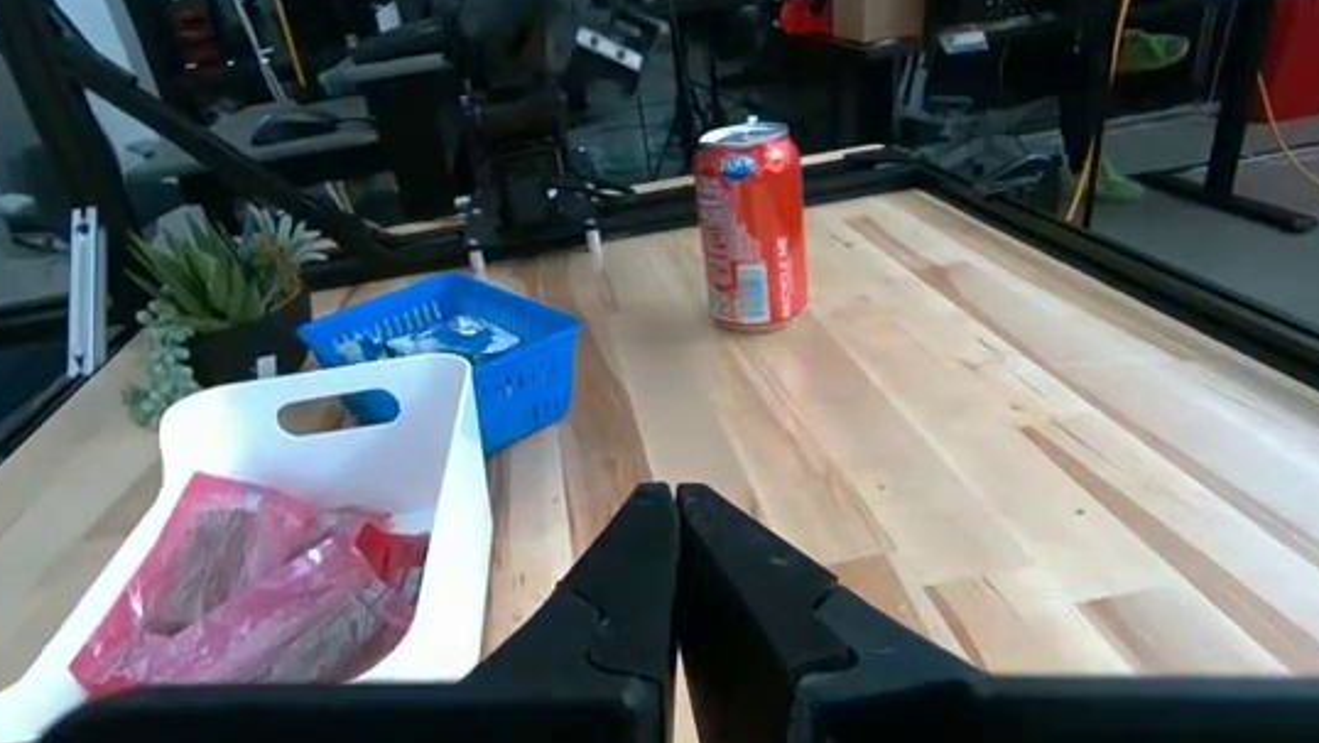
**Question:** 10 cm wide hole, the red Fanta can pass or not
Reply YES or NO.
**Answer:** YES

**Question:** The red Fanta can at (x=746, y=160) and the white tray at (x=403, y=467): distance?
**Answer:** about 26 cm

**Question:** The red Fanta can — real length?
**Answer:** about 13 cm

